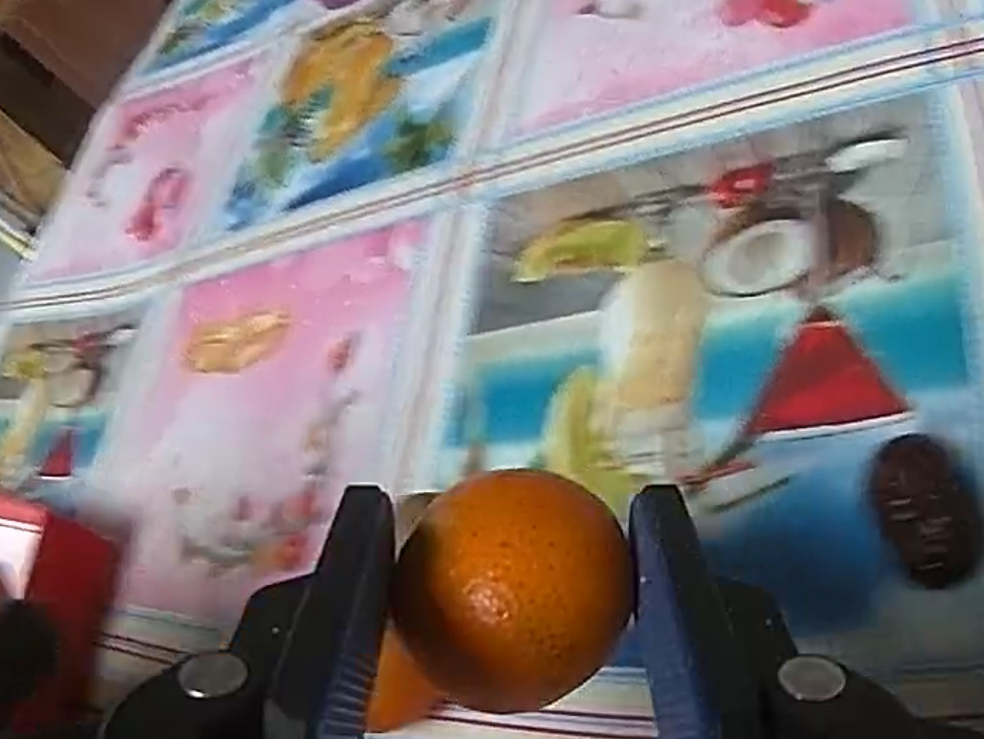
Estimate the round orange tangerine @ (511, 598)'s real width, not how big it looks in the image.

31 millimetres

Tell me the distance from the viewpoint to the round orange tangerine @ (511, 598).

109 millimetres

